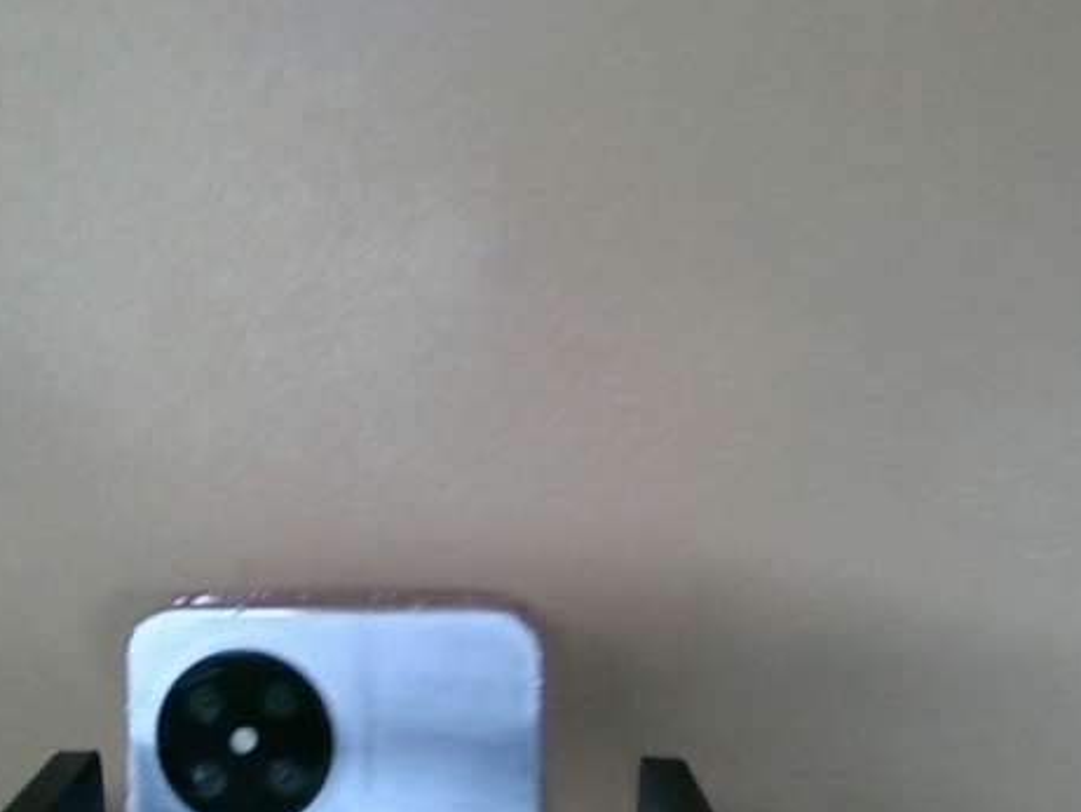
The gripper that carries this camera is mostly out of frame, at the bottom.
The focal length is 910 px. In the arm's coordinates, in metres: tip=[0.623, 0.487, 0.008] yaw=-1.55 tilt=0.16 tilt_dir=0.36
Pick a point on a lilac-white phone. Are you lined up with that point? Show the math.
Lilac-white phone: pixel (338, 808)
Going straight down, the gripper lands at: (379, 780)
Offset right in the picture ≈ -0.006 m
Offset up in the picture ≈ -0.003 m
Picture right, in the arm's axes = (cos(yaw), sin(yaw)) = (cos(-1.55), sin(-1.55)) = (0.021, -1.000)
Picture up, in the arm's axes = (-sin(yaw), cos(yaw)) = (1.000, 0.021)
Move = offset right × picture right + offset up × picture up = -0.006 × (0.021, -1.000) + (-0.003) × (1.000, 0.021) = (-0.003, 0.006) m
New position = tip + move = (0.623, 0.487) + (-0.003, 0.006) = (0.620, 0.493) m
Length of the move = √((-0.003)² + 0.006²) = 0.007 m
Lined up (within 0.02 m)? 0.007 < 0.02, so yes
